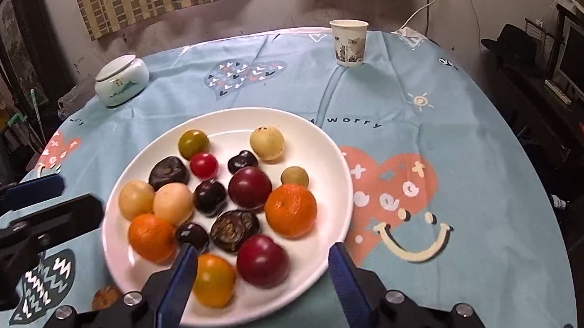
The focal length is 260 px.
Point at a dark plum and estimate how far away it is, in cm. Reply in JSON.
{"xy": [192, 236], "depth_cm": 20.8}
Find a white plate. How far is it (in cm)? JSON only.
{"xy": [334, 170], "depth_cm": 23.7}
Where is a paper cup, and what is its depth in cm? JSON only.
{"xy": [347, 42], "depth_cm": 38.7}
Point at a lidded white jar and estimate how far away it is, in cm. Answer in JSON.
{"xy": [122, 80], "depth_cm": 45.9}
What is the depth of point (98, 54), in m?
1.134
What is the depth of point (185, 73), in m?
0.521
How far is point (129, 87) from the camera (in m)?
0.478
